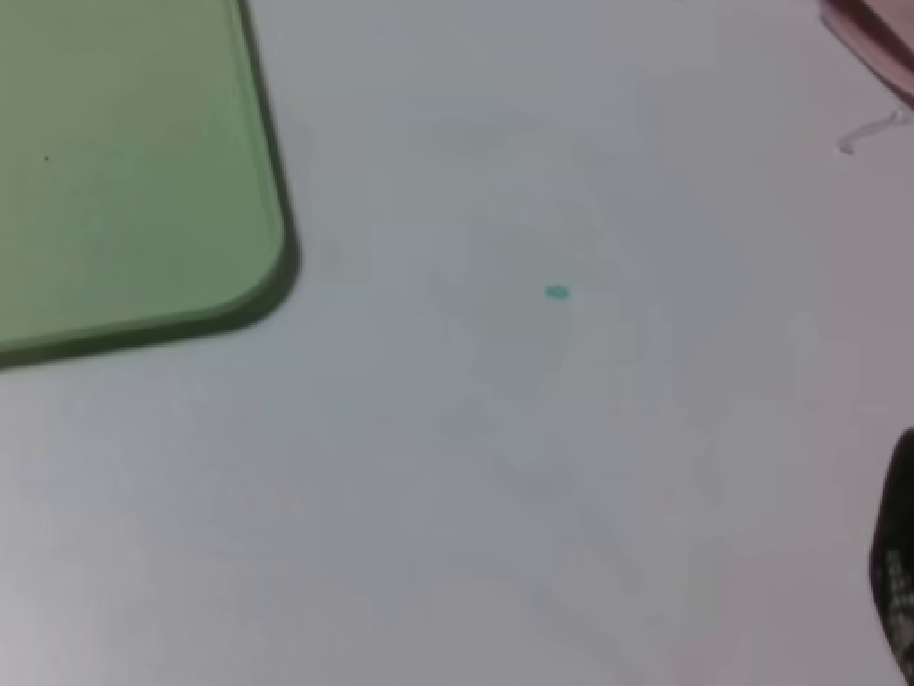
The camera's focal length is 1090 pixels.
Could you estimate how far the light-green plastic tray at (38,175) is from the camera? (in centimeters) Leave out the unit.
42.6
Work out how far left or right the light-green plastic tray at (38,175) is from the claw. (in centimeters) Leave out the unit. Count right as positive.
-13.5
